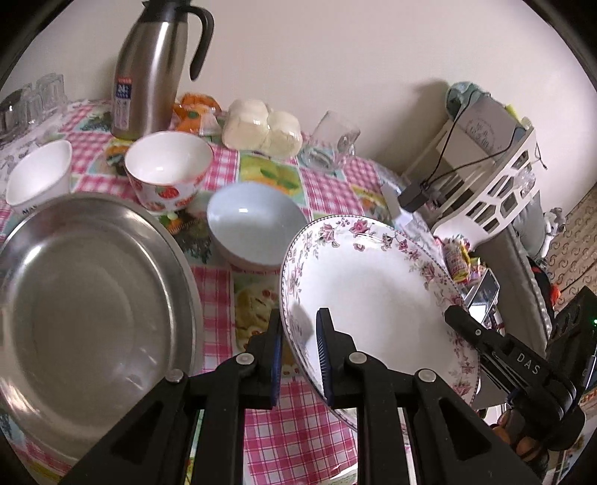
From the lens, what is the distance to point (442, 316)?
0.576 feet

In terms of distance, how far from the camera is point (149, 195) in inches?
7.93

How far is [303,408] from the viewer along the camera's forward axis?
0.643ft

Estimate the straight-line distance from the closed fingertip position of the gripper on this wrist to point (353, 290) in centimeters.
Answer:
6.5

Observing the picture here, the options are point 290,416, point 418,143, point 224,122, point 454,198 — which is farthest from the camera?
point 418,143

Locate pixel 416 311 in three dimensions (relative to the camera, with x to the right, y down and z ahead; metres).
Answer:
(0.107, 0.050, 0.182)

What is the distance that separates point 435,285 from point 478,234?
0.70m

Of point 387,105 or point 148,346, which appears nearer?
point 148,346

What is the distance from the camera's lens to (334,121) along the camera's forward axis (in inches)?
14.49

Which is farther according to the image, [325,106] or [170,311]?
[325,106]

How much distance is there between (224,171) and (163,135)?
116 millimetres

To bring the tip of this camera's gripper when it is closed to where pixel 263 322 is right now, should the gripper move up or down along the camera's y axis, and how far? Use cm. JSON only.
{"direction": "down", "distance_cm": 3.6}

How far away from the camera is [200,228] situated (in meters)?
0.26

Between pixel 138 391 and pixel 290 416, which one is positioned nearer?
pixel 138 391

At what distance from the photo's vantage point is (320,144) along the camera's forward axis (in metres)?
0.41

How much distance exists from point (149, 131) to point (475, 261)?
0.90m

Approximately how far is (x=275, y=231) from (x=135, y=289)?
0.17m

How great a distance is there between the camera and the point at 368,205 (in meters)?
0.46

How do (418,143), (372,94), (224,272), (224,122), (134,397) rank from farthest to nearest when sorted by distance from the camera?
(418,143) → (372,94) → (224,122) → (224,272) → (134,397)

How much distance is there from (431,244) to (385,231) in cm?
42.5

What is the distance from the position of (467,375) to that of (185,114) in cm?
51.3

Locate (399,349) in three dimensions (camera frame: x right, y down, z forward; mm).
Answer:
(82, 75, 159)

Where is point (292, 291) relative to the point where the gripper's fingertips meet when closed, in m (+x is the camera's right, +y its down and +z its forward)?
(-0.003, -0.014, 0.005)

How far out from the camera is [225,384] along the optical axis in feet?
0.20

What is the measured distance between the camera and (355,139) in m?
0.39

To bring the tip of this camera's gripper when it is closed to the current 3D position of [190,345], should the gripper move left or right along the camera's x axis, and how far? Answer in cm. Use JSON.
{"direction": "left", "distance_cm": 7.8}

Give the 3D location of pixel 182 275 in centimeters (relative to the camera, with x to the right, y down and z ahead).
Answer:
(-9.2, 1.5, 16.5)
